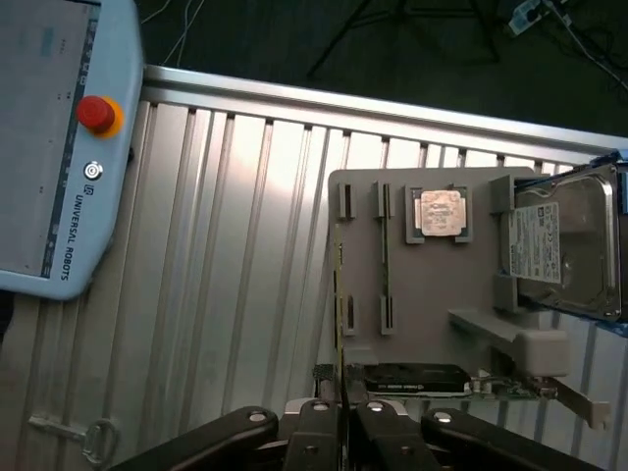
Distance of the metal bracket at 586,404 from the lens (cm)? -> 26.9 cm
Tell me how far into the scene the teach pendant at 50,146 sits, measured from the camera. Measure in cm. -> 35.8 cm
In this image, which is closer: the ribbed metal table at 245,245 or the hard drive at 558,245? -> the hard drive
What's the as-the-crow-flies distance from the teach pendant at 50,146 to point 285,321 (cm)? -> 27.7 cm
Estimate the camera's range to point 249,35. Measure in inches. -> 48.8 in
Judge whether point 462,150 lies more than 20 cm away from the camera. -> yes
